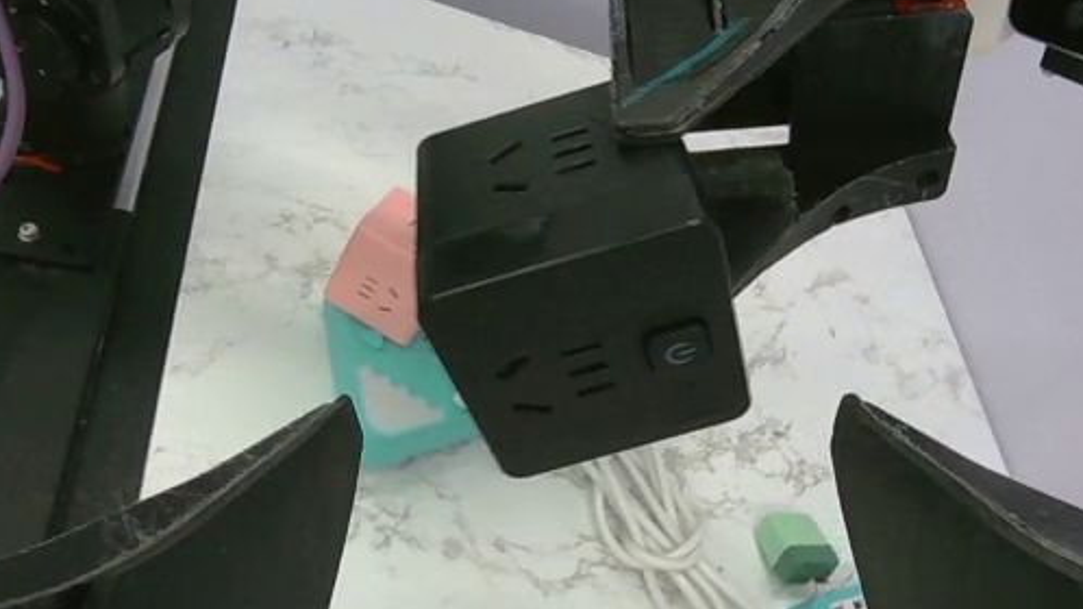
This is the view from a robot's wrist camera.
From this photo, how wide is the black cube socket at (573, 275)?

5.6 centimeters

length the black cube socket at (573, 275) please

7.9 centimeters

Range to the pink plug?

48.7 centimeters

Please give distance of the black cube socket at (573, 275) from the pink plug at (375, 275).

35.6 centimeters

